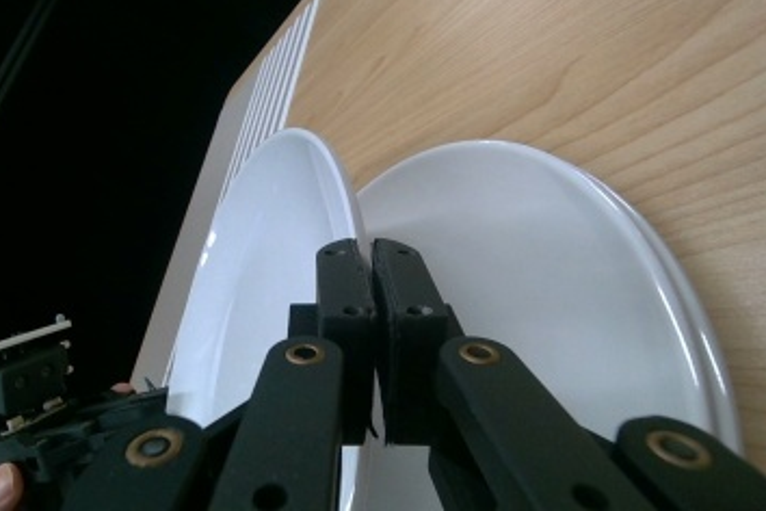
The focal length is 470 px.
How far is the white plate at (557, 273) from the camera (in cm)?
15.0
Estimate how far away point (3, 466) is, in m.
0.247
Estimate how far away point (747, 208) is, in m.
0.112
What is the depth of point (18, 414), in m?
0.284
